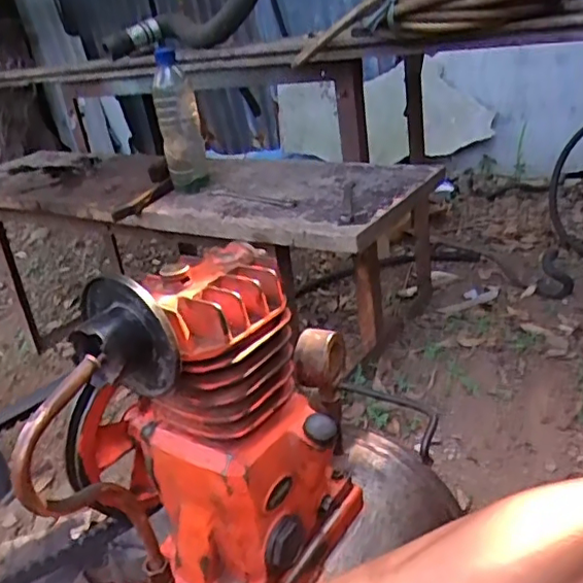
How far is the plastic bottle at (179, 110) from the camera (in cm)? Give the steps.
Edge pixels: (163, 46), (193, 192)
Physical span ~ 23.6 cm
Apparent span = sqrt((193 - 163)**2 + (192 - 46)**2) = 149 px
Focal length ~ 610 px
Depth = focal length * physical span / apparent span = 610 * 23.6 / 149 = 96.6 cm
